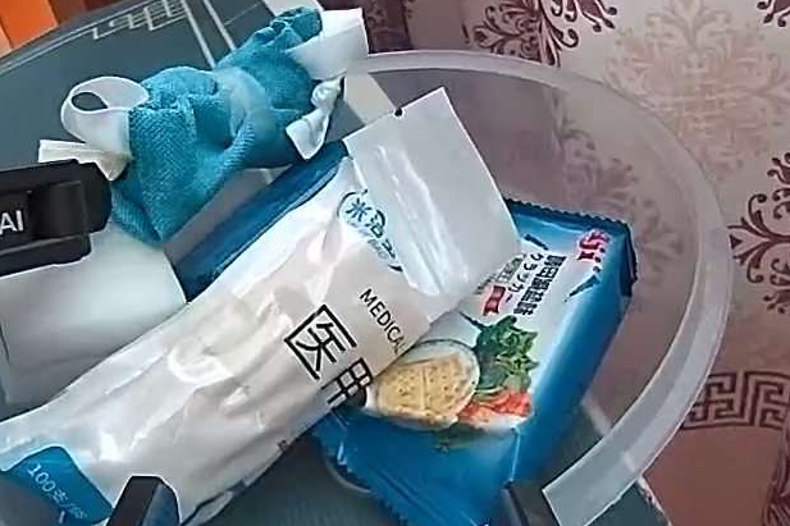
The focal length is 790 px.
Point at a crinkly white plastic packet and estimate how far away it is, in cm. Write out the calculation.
Pixel: (295, 332)
Edge pixels: (54, 502), (485, 168)
Span in the image = sqrt((485 - 54)^2 + (502 - 168)^2) = 545 px
Real span: about 12.3 cm
Depth = focal length * real span / span in the image = 790 * 12.3 / 545 = 17.8 cm
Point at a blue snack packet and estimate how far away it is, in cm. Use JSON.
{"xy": [471, 414], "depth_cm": 16.7}
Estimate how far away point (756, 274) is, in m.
0.351
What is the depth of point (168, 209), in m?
0.209
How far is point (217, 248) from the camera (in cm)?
22.1
